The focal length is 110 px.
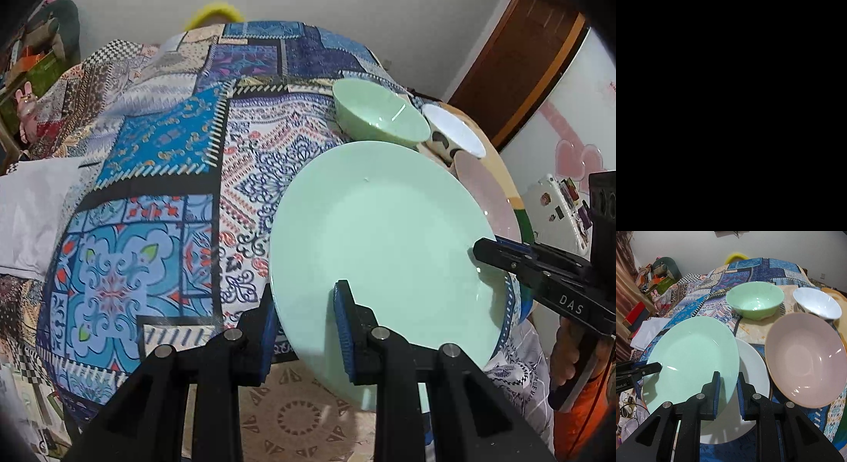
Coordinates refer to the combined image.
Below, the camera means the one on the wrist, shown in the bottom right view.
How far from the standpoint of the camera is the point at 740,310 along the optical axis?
218 millimetres

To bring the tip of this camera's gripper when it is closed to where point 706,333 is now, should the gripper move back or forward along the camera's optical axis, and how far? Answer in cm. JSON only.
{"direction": "forward", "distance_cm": 3.4}

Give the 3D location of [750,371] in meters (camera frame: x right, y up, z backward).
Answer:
(0.029, -0.039, -0.163)

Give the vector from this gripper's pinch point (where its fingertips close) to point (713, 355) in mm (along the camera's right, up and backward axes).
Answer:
(-19, 27, -16)

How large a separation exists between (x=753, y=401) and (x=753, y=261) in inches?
32.28

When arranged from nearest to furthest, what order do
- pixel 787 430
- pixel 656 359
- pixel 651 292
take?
pixel 787 430 < pixel 656 359 < pixel 651 292

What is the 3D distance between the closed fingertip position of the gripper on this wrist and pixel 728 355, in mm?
29

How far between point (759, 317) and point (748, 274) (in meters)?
0.51

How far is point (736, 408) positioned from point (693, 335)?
0.427ft

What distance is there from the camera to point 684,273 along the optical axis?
134.2cm

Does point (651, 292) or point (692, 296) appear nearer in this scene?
point (692, 296)

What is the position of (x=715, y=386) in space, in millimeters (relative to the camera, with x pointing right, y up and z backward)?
(-14, -35, -91)

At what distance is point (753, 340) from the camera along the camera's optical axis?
0.692 feet

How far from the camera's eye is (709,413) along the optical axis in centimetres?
6.3

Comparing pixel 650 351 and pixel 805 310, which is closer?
pixel 805 310

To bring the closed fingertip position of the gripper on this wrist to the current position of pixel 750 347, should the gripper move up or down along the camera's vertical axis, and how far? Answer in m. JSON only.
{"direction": "up", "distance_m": 0.038}

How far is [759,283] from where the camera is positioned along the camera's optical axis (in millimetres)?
271

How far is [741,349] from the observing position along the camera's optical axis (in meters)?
0.19

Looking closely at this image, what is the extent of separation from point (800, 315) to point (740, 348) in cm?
12.5

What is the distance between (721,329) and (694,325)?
5.4 cm

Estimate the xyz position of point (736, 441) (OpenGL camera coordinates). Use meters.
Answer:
(0.010, -0.140, -0.117)

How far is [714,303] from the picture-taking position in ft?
1.16

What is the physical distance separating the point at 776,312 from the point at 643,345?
32.11 inches

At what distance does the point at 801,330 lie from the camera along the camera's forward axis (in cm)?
17.1

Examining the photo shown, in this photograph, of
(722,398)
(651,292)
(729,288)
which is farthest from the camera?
(651,292)

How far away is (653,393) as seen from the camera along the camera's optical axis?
13.2cm

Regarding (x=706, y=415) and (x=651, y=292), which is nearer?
(x=706, y=415)
